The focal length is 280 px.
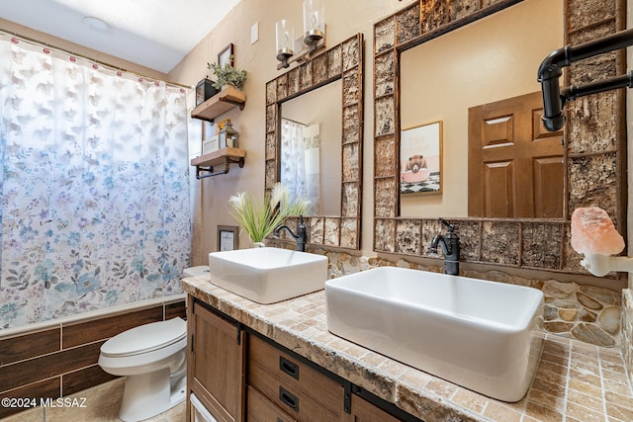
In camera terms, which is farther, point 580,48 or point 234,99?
point 234,99

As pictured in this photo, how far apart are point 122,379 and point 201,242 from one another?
1.08m

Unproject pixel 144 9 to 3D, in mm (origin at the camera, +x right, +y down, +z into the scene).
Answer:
(-1218, -1432, 1972)

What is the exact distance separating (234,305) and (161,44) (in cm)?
254

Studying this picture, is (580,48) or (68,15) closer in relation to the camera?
(580,48)

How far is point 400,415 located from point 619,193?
75cm

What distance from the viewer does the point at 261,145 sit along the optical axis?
173cm

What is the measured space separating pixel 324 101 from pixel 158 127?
1.58 meters

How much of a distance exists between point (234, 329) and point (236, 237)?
41.1 inches

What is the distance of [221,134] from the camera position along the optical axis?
76.1 inches

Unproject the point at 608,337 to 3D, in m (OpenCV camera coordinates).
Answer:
(0.72, 0.31, 0.69)

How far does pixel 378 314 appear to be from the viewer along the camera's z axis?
621 mm

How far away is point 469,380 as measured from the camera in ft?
1.66

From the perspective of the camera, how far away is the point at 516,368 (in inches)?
18.5

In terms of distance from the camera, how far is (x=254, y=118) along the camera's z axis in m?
1.79

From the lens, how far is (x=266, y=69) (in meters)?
1.70

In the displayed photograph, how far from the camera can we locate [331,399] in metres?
0.67

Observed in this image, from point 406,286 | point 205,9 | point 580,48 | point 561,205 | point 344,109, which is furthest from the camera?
point 205,9

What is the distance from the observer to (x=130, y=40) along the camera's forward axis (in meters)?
2.33

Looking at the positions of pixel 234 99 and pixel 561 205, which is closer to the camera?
pixel 561 205

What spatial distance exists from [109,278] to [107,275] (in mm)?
26

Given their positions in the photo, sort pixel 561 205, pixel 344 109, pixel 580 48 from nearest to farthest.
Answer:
pixel 580 48, pixel 561 205, pixel 344 109

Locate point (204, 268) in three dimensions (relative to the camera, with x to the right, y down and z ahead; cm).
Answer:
(-87, 44, 215)
